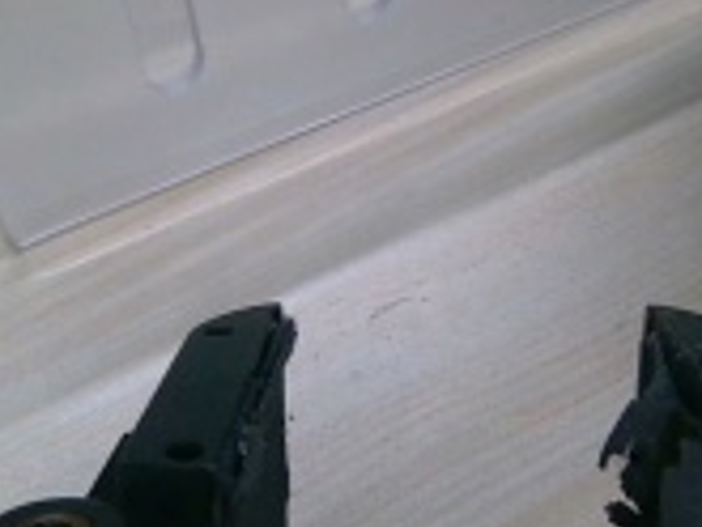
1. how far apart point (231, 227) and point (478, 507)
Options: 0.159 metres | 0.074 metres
0.074 metres
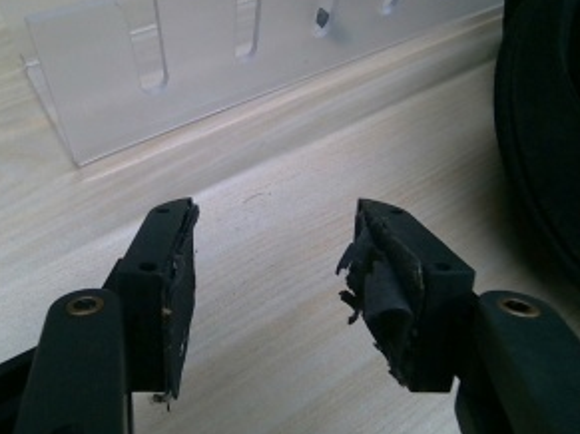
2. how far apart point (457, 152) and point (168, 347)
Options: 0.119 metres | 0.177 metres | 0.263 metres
0.177 metres
